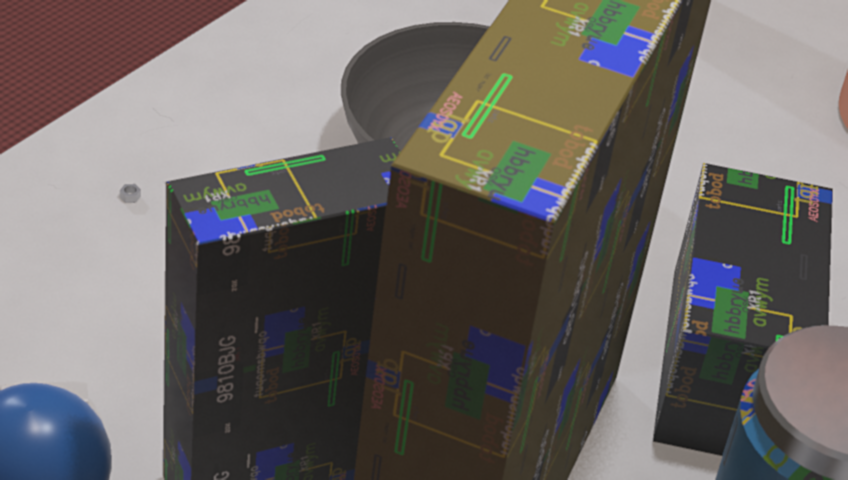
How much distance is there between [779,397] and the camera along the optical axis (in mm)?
702

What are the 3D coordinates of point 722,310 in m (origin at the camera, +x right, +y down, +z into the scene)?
(0.135, 0.032, 0.831)

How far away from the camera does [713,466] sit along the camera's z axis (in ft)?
2.829

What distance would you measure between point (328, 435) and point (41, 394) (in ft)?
0.402

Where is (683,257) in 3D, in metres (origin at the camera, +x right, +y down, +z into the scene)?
(0.129, 0.009, 0.912)

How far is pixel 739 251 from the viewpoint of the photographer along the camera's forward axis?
0.862m

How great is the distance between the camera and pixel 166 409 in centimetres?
78.8

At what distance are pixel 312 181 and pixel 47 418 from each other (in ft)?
0.502

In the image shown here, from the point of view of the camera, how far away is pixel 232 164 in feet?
3.243

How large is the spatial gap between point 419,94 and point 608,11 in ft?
1.237

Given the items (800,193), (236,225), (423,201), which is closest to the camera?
(423,201)

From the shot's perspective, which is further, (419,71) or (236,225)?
(419,71)

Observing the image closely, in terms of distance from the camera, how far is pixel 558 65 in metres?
0.629

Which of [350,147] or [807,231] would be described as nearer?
[350,147]

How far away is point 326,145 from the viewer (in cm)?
100.9

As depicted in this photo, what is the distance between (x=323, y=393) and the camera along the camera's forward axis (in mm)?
770

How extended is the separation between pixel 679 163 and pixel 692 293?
0.204m
